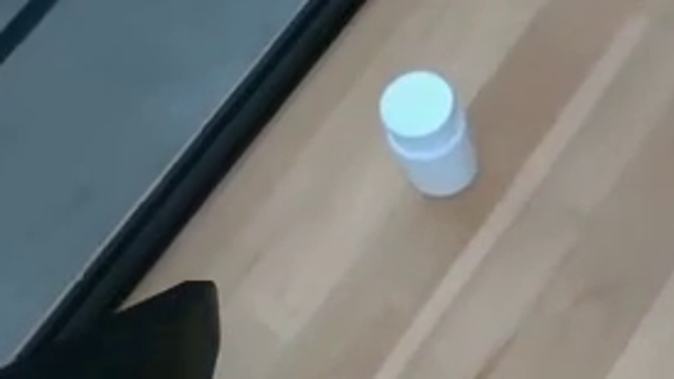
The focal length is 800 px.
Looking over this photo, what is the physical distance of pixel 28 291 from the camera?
155.8 centimetres

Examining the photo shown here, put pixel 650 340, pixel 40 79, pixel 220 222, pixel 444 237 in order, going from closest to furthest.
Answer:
pixel 650 340 < pixel 444 237 < pixel 220 222 < pixel 40 79

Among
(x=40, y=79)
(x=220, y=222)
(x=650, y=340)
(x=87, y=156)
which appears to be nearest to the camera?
(x=650, y=340)

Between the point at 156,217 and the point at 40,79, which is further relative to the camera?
the point at 40,79

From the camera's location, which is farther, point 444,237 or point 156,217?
point 156,217

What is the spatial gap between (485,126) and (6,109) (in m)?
1.55

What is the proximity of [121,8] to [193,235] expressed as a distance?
1.45m

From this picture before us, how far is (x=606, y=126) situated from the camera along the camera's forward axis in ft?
1.39

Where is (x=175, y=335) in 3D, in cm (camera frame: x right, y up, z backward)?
(-1.9, -1.7, -9.6)

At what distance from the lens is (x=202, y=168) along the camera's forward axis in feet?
1.56

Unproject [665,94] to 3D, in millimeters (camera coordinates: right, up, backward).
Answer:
(180, 52, -421)

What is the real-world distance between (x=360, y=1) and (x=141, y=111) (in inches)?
48.20

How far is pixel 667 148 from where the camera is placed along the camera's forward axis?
40.8 cm

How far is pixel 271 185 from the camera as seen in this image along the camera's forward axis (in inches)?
18.49

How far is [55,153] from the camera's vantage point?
1.68m

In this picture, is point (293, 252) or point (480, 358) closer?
point (480, 358)

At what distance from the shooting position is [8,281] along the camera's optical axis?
1584 millimetres

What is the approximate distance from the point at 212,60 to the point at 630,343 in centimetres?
138.3

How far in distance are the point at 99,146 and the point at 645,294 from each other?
4.675 ft

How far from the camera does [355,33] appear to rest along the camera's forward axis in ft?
1.63

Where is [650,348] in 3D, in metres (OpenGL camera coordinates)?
(0.151, -0.076, -0.372)

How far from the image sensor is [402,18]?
492 mm
